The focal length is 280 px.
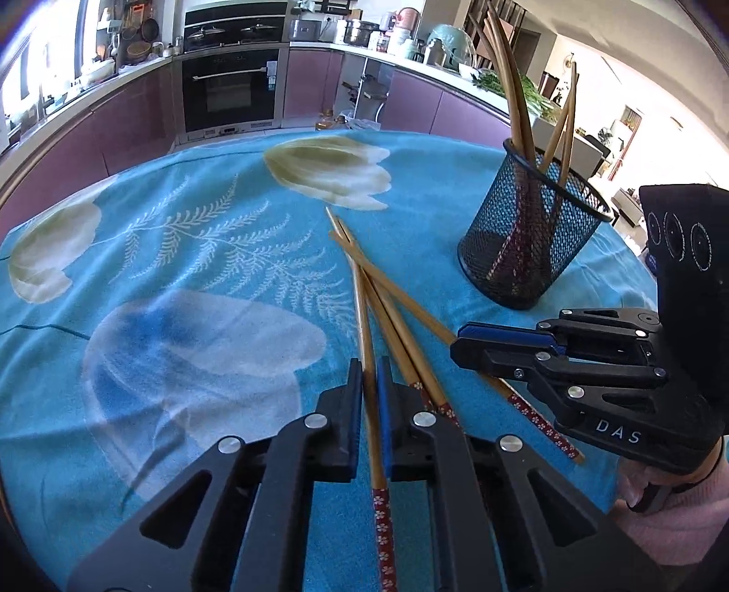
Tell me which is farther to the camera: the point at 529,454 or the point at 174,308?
the point at 174,308

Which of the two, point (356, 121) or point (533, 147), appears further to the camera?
point (356, 121)

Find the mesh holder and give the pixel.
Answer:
[531, 246]

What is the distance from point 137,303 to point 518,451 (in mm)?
201

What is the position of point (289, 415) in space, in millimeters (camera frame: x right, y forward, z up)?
(-37, 120, -57)

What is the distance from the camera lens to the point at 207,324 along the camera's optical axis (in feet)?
0.451

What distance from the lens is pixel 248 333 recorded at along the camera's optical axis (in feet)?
0.463

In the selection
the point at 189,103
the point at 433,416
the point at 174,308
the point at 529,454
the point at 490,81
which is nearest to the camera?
the point at 529,454

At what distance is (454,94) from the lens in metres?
0.795

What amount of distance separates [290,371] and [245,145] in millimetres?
232

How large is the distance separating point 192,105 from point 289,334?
7.951ft

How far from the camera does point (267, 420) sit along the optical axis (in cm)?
11.6

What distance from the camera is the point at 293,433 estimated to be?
73 mm

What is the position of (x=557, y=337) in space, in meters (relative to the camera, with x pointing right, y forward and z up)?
(0.102, 0.125, -0.023)

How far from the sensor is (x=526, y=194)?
0.141m

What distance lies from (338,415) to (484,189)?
12.20 inches

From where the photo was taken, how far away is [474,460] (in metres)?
0.067

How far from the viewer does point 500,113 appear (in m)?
0.661
